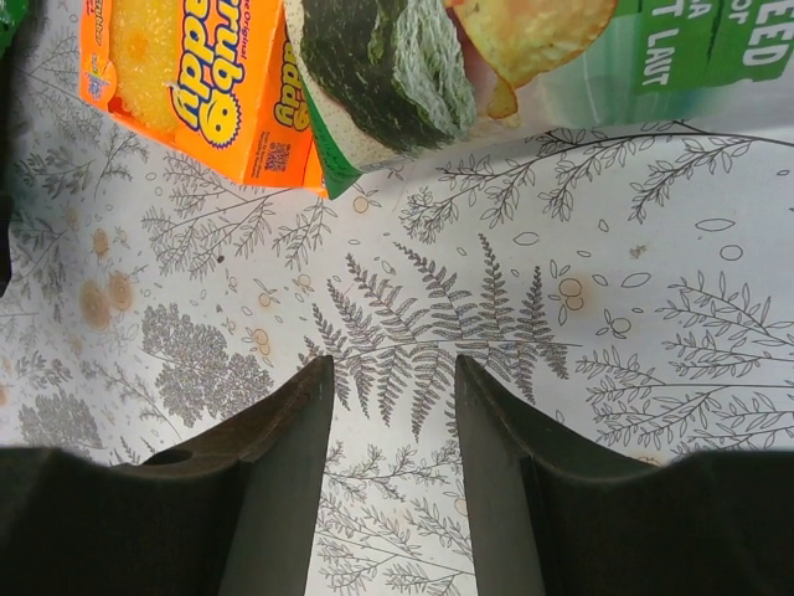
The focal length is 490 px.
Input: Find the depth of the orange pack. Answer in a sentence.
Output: The camera is 21.2 centimetres from the orange pack.
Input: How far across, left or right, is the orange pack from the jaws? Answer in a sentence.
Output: That's 7.1 centimetres to the left.
